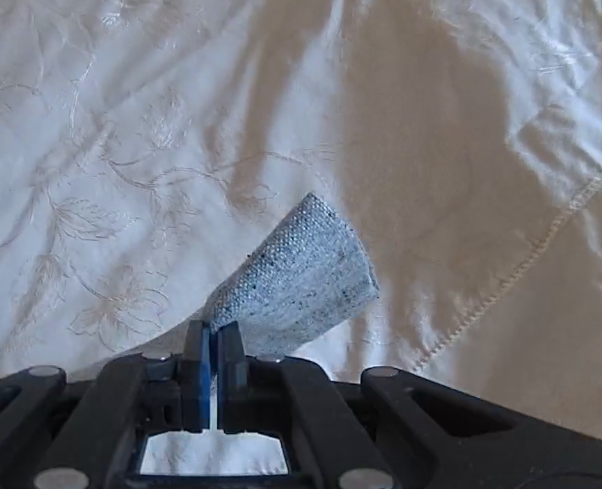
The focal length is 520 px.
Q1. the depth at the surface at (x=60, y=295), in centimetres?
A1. 36.3 centimetres

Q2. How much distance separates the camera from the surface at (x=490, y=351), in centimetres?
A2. 31.9 centimetres

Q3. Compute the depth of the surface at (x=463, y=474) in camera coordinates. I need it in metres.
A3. 0.061 metres

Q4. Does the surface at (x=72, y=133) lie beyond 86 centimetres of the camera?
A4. No

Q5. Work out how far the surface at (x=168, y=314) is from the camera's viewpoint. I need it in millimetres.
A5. 358 millimetres

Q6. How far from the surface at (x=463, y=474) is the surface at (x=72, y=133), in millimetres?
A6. 458 millimetres

